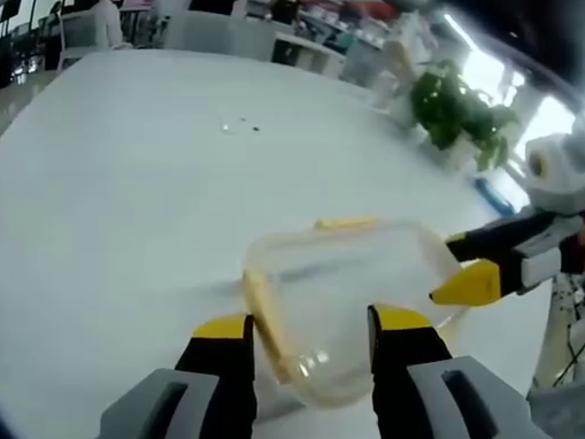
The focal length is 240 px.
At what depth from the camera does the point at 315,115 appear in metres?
0.516

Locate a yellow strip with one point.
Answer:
(264, 320)

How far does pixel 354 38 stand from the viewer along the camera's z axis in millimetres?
3418

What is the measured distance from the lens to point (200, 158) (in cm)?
28.6

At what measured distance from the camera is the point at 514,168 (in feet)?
8.278

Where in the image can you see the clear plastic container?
(332, 291)

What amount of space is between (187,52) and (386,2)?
5.314m

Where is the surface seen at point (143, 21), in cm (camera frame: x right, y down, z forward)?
(-231.9, -281.2, 216.8)

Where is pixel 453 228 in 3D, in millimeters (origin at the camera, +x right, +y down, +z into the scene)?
(290, 21, 374)

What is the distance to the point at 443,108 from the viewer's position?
529mm

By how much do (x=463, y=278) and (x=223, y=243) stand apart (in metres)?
0.195

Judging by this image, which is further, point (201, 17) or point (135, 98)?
point (201, 17)

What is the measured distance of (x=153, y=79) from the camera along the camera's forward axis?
16.32 inches

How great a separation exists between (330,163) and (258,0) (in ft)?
14.160

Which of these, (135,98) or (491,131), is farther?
(491,131)

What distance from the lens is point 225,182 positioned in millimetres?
272

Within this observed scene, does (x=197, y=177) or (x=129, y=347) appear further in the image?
(x=197, y=177)

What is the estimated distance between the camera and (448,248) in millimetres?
205

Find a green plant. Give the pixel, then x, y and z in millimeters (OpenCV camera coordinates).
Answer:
[459, 113], at (443, -277, 494)

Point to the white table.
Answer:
(131, 210)

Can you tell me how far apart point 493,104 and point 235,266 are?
767 millimetres
